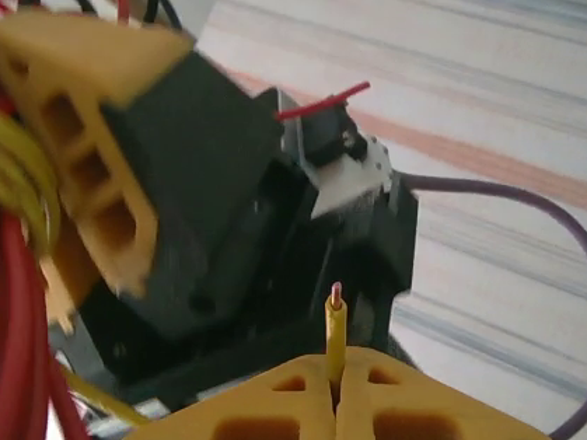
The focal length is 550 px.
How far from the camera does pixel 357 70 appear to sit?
2.568 ft

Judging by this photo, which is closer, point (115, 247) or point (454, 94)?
point (115, 247)

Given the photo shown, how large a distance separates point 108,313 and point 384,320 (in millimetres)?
63

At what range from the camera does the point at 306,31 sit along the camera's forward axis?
817 millimetres

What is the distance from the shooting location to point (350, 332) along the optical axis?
11.0 cm

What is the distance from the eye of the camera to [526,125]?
695mm

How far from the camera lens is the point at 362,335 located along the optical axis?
11.4 cm

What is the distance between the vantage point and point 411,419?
0.074m

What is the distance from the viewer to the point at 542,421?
2.125 ft

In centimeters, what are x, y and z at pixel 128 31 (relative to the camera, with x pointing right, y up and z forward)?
(-3.7, 4.2, 12.3)

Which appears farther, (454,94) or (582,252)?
(454,94)

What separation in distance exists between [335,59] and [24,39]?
725mm

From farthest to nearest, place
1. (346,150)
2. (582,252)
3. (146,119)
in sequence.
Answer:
(582,252) → (346,150) → (146,119)

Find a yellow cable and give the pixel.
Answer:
[335,330]

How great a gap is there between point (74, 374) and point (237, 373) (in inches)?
1.57

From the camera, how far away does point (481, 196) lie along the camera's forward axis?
0.704 m

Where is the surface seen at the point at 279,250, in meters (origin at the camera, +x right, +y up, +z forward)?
(-0.003, -0.007, 0.136)

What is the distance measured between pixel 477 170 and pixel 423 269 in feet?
0.488
